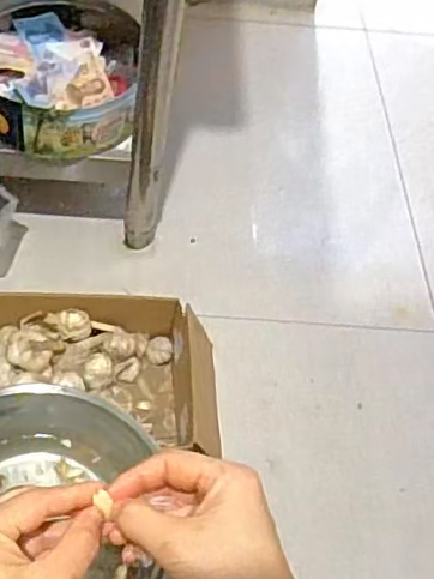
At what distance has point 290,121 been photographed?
146.3 cm

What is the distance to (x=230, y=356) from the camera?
3.350 ft

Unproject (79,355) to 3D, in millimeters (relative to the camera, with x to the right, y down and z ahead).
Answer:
(-193, 94, 930)

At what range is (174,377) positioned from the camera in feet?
3.195

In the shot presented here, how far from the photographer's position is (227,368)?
1.008m

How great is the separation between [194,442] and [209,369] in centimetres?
17.4

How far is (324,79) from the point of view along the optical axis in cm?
153.7

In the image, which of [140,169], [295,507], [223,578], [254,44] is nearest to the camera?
[223,578]

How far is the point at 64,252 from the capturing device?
1127mm

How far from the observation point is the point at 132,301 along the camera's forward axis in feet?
3.273

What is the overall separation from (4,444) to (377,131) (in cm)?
108.4

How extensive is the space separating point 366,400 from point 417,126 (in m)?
0.725

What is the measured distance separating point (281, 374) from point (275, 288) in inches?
7.39

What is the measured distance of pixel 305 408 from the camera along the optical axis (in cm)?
101.9

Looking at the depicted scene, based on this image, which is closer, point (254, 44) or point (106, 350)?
point (106, 350)

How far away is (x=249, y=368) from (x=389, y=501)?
0.866ft

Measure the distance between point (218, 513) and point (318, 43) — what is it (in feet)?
4.709

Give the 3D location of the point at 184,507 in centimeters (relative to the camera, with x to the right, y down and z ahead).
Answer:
(-1.9, 12.5, 37.8)

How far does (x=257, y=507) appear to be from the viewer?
343 millimetres

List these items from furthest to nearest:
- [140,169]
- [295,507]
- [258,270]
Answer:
1. [258,270]
2. [140,169]
3. [295,507]

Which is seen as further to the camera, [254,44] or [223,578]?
[254,44]

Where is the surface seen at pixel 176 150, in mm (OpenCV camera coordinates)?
(-81, -258, 1311)

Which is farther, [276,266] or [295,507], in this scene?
[276,266]
